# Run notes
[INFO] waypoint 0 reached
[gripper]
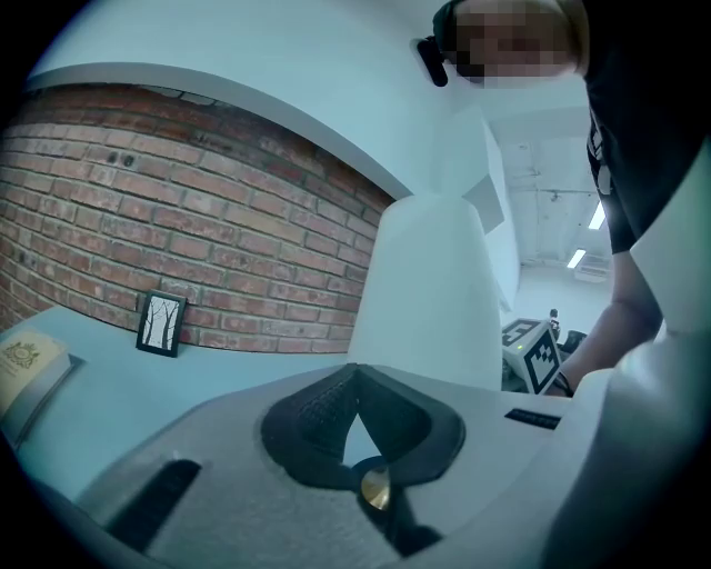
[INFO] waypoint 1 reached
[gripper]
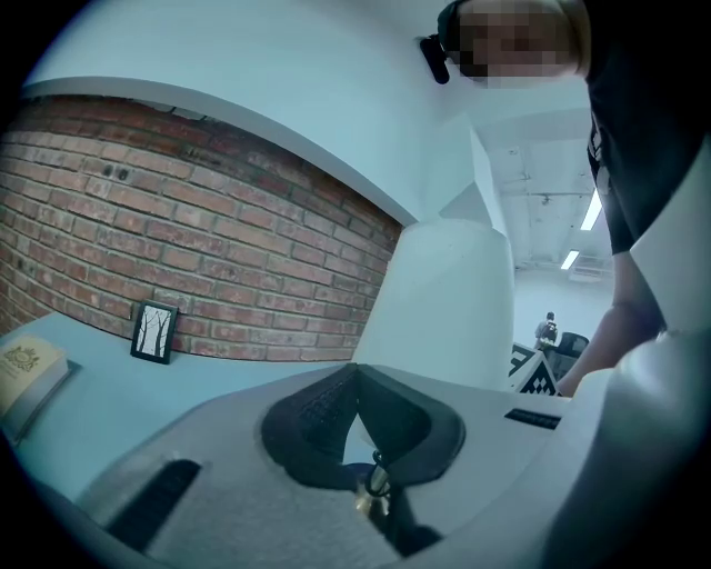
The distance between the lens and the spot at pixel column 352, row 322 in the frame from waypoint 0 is 68 centimetres.
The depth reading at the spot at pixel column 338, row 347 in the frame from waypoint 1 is 68 centimetres.
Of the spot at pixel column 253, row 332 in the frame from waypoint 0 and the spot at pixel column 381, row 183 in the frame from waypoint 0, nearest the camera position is the spot at pixel column 253, row 332 in the frame from waypoint 0.
